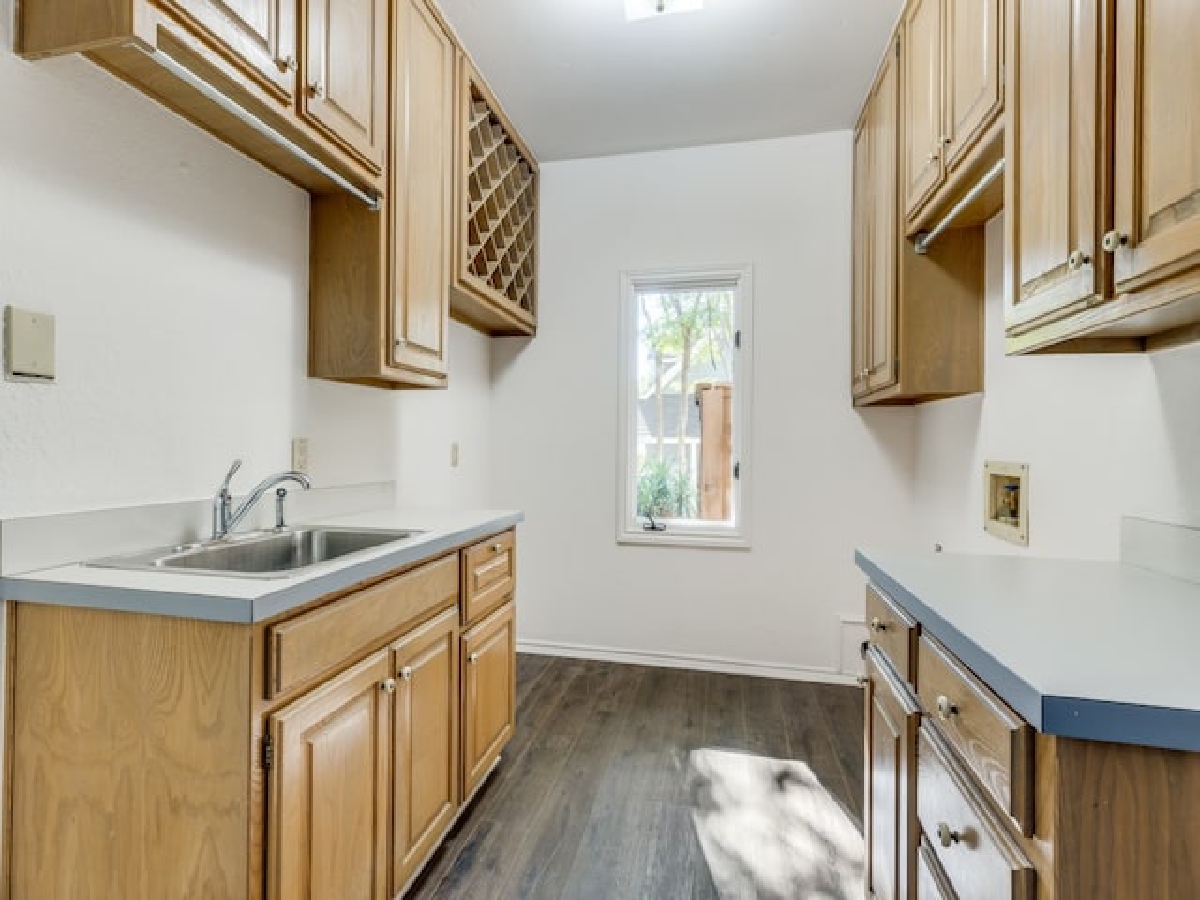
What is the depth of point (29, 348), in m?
1.087
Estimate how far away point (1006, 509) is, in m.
1.800
